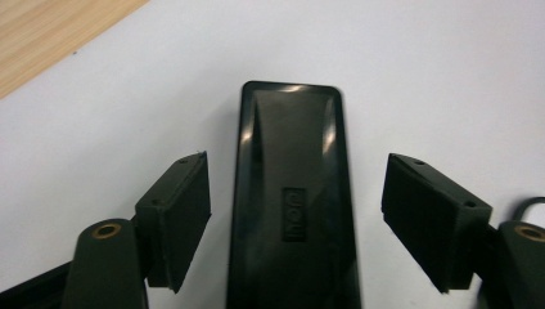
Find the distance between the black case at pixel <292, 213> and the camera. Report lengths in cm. 11.4 centimeters
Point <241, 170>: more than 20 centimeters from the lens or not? no
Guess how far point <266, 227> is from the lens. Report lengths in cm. 11.1 centimeters
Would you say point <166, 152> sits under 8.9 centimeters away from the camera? no
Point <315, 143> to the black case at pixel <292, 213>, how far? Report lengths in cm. 3.3 centimeters
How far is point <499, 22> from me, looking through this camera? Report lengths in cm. 21.2 centimeters
